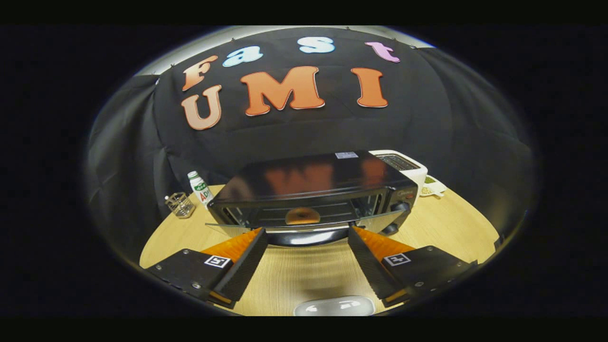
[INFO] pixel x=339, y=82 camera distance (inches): 25.3
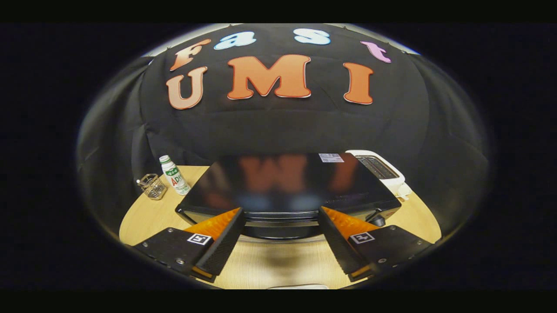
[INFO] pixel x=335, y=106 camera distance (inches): 25.5
